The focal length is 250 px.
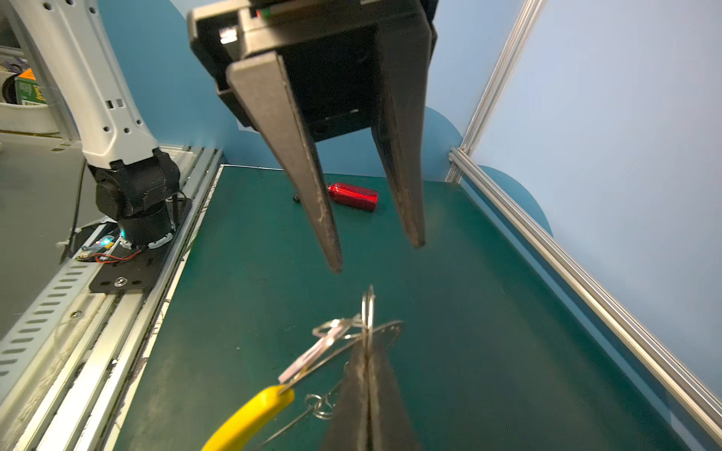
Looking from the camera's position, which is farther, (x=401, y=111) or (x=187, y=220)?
(x=187, y=220)

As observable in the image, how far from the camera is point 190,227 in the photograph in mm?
457

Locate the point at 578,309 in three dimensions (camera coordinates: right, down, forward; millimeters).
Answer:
(423, 192, 498)

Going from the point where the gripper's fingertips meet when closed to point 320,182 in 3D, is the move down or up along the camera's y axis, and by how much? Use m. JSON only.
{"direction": "up", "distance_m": 0.059}

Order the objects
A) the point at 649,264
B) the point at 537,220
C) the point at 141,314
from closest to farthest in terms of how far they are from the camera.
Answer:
the point at 141,314 < the point at 649,264 < the point at 537,220

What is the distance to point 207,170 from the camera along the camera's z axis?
1.941ft

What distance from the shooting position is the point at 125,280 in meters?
0.345

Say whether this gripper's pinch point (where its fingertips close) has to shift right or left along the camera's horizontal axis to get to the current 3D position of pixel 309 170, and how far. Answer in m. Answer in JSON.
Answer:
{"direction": "left", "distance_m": 0.020}

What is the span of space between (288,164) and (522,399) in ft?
1.464

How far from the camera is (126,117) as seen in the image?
30.7cm

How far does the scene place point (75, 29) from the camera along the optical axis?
9.85 inches

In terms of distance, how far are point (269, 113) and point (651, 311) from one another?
0.634 metres

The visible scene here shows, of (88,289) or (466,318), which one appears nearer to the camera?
(88,289)

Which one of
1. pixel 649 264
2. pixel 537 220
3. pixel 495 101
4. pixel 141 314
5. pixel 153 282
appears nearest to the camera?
pixel 141 314

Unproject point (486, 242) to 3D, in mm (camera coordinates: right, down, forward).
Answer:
(300, 85, 617)

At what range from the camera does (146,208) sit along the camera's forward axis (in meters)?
0.356

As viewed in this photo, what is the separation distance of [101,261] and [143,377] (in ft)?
0.603

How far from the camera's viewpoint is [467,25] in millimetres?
631

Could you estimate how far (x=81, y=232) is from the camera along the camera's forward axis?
383mm

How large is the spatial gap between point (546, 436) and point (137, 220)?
2.018ft

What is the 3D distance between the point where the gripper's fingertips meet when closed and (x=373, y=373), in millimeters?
20

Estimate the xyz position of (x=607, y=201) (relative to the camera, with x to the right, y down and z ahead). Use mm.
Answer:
(461, -6, 477)

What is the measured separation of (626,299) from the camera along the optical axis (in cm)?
44.5

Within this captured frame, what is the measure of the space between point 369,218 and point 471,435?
15.03 inches

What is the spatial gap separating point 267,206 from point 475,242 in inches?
19.01

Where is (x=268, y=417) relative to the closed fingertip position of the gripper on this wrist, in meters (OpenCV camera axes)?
(-0.037, 0.029, 0.007)

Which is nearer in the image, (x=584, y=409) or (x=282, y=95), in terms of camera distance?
(x=282, y=95)
